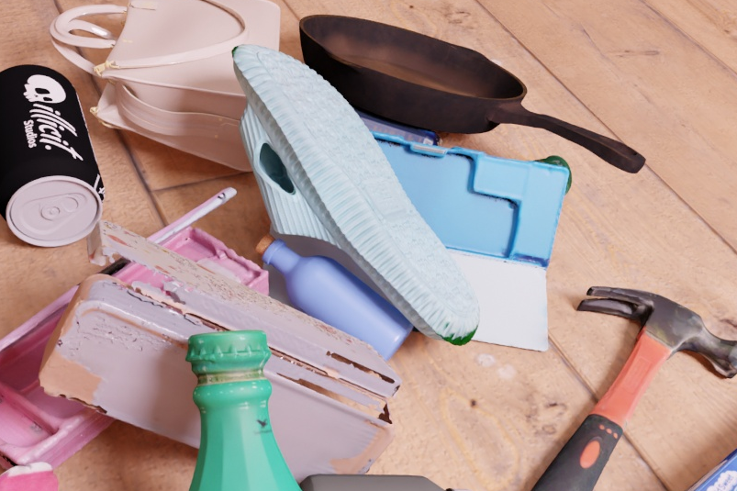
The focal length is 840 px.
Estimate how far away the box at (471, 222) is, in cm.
71.0
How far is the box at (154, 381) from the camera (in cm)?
52.4
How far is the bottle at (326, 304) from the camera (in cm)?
63.4
